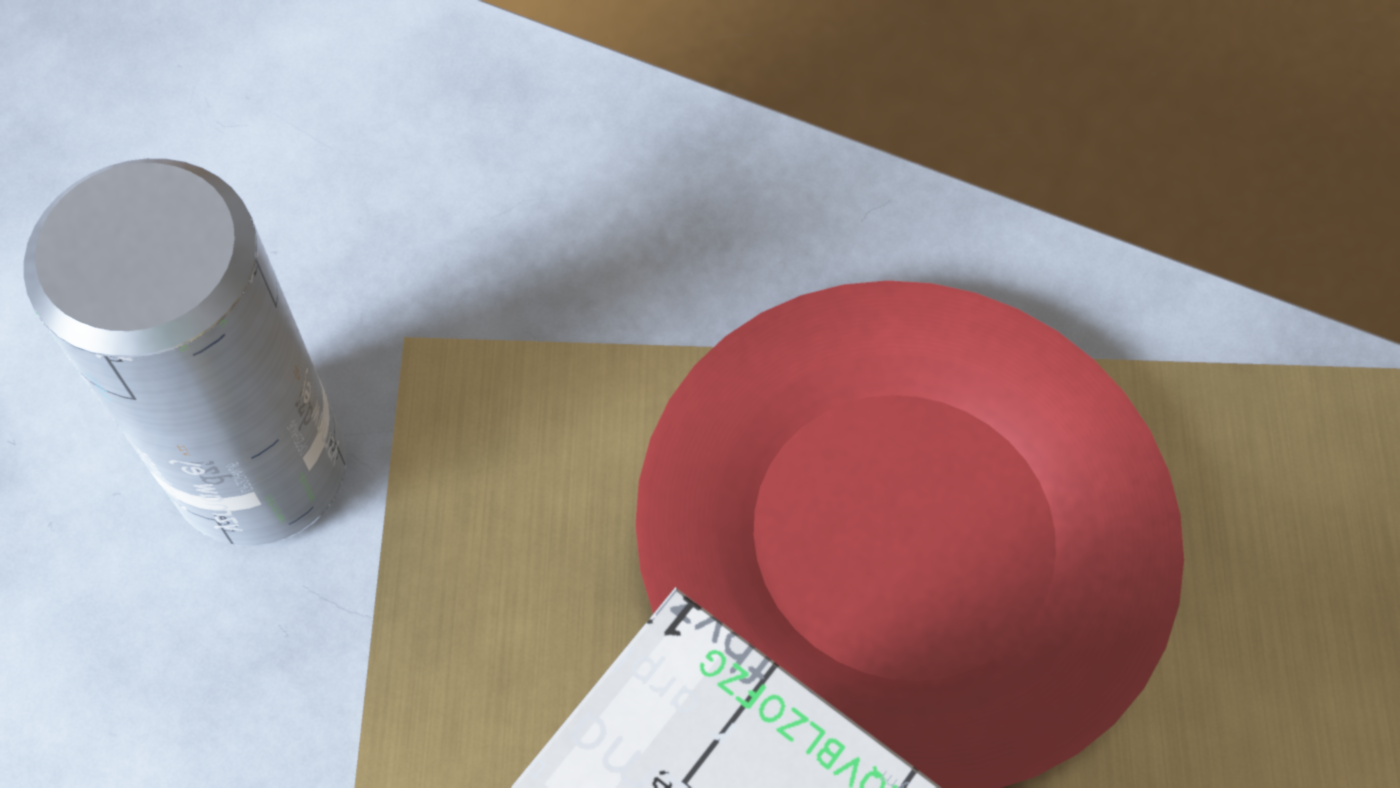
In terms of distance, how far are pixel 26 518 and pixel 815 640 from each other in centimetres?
23.9

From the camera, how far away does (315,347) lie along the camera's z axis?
507mm

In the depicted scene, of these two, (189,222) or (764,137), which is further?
(764,137)

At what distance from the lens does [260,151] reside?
53.7 centimetres

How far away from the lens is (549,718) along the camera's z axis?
45.8 centimetres

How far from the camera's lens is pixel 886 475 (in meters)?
0.49

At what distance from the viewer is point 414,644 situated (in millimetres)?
466

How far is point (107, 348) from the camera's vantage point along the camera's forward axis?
1.178ft

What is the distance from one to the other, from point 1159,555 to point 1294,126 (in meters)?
1.07

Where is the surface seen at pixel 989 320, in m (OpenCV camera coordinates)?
(0.091, -0.023, 0.503)

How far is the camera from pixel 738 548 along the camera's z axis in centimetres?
47.5

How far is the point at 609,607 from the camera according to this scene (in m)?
0.47

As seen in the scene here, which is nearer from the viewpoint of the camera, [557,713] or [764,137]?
[557,713]

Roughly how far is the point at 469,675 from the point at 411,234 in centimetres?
15.1

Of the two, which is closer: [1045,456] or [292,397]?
[292,397]

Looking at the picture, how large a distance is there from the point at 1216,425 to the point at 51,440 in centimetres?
36.3

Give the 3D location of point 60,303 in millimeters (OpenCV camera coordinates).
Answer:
(-144, -20, 360)
